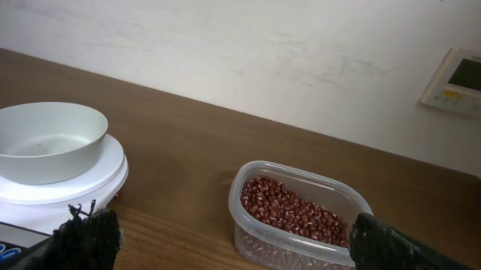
Tell me: which way should the gripper move sideways to avoid the bowl at (52, 131), left or right?
right

Seen from the wrist camera, is moving the bowl at (52, 131) toward the container at (276, 248) a move to the right or to the left?
right

To bring the bowl at (52, 131) over to the container at (276, 248), does the robot need to move it down or up in the image?
down

